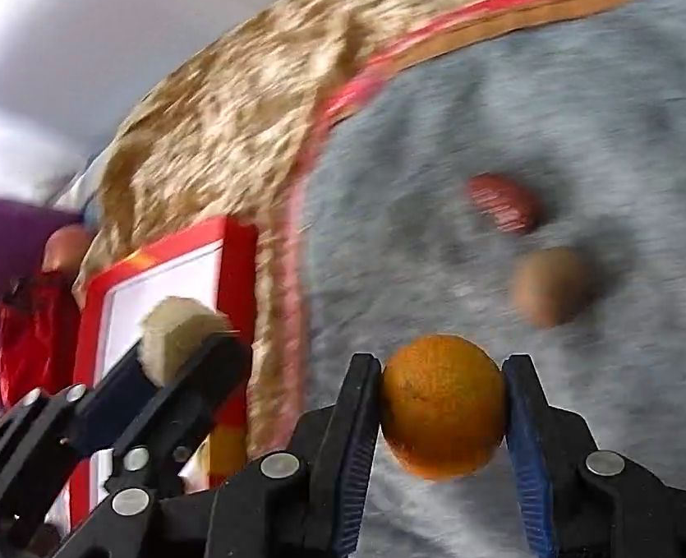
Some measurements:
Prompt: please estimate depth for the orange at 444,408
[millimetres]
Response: 102 mm

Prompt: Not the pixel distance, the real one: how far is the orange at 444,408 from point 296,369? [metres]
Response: 0.145 m

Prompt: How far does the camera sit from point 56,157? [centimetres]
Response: 68.5 cm

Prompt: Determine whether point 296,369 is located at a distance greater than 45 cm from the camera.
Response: nope

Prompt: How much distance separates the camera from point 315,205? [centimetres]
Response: 23.8 cm

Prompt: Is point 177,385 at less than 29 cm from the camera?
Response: yep

